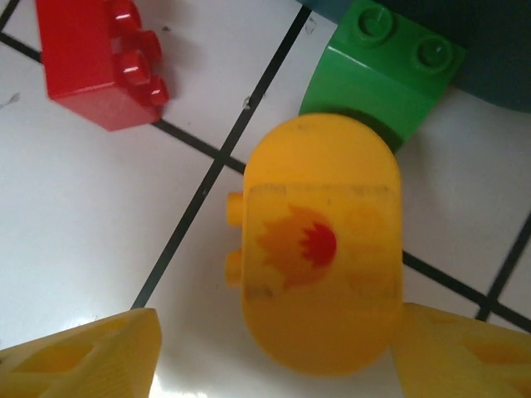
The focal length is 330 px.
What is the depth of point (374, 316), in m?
0.076
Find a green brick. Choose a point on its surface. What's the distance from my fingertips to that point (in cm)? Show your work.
Where the fingertips would meet: pixel (272, 323), depth ≈ 9.3 cm
Green brick: pixel (377, 66), depth ≈ 8.2 cm
Ahead = object depth - fingertip depth = 8.2 - 9.3 = -1.1 cm
Right of the fingertips ≈ 2.6 cm
Down from the fingertips ≈ -6.9 cm
Total distance = √(ahead² + right² + down²) = √((-1.1)² + 2.6² + (-6.9)²) = 7.5 cm
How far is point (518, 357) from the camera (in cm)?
6.5
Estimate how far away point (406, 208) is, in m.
0.108
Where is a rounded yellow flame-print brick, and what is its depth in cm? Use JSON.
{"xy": [319, 249], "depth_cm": 7.8}
